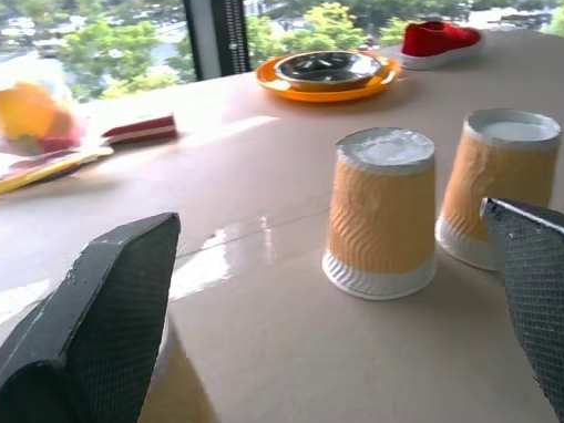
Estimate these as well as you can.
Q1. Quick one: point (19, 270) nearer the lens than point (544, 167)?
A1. Nope.

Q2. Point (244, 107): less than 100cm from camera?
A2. Yep.

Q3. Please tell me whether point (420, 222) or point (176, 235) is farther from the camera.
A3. Probably point (420, 222).

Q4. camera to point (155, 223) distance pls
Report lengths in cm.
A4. About 8.8cm from the camera.

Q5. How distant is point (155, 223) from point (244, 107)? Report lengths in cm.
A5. My estimate is 50.9cm.

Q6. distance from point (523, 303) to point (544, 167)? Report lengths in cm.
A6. Around 20.5cm, point to point.

